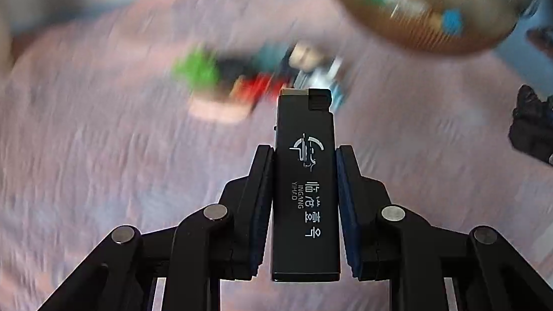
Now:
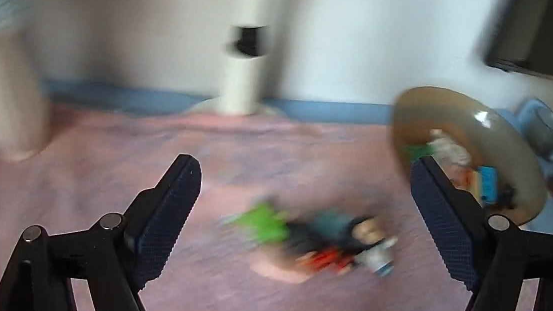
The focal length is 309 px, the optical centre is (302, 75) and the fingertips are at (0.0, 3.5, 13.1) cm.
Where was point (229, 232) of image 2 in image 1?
[165, 86]
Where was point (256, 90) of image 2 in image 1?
out of view
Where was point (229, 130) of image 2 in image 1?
[165, 4]
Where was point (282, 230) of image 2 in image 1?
[213, 66]
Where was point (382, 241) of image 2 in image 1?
[324, 65]
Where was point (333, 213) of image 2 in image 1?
[270, 50]
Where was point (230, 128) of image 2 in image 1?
[166, 2]
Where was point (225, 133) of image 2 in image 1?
[162, 7]
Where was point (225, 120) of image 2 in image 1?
out of view
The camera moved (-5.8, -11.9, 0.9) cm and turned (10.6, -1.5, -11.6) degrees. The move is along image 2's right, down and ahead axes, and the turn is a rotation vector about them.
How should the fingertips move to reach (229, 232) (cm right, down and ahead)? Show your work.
Same point in image 1: (165, 86)
Lens distortion: too large to triangulate
Depth ≈ 26.7 cm
Right of the camera ≈ -7.1 cm
Down from the camera ≈ 15.3 cm
From the fingertips = (right, down, depth) - fingertips = (-7.1, 15.3, 26.7) - (0.0, 3.5, 13.1) = (-7.1, 11.8, 13.6) cm
Would closing now pinch that exact spot? no
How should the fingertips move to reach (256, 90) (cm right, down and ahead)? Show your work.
Same point in image 1: out of view, so can't triangulate
Depth ≈ 37.5 cm
Right of the camera = (x - centre x) · depth / focal length = (256 - 302) · 37.5 / 309 = -5.6 cm
Down from the camera = (y - centre y) · depth / focal length = (90 - 75) · 37.5 / 309 = 1.8 cm
From the fingertips = (right, down, depth) - fingertips = (-5.6, 1.8, 37.5) - (0.0, 3.5, 13.1) = (-5.6, -1.7, 24.4) cm
Would closing now pinch that exact spot? no
